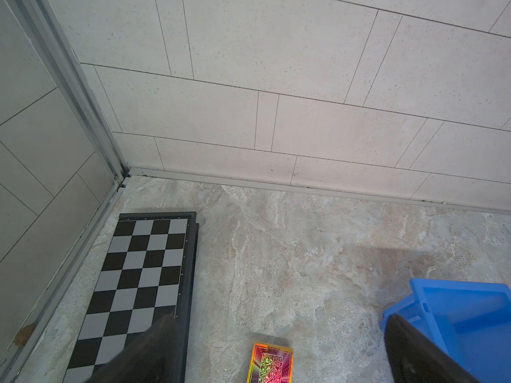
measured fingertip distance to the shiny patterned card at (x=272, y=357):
25.5 centimetres.
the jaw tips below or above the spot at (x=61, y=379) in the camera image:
Above.
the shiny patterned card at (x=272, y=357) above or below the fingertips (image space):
Below.
